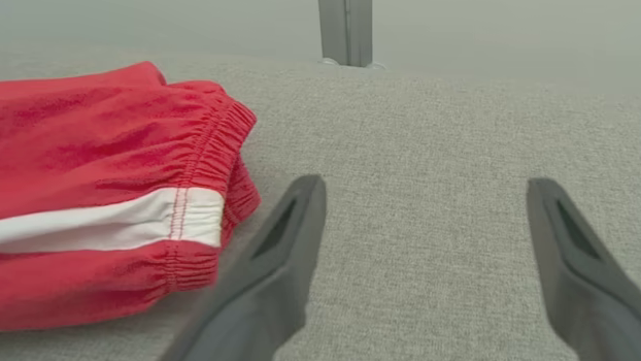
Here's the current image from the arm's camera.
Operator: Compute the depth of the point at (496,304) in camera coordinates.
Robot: Close to 217 millimeters.
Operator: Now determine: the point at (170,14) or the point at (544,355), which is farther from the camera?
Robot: The point at (170,14) is farther.
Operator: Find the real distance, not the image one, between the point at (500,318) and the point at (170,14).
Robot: They're about 702 millimeters apart.
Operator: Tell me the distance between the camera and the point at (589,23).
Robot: I'd estimate 622 millimeters.
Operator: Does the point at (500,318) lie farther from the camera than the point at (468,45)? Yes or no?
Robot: No.
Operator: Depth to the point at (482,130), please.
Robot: I'd say 329 millimeters.
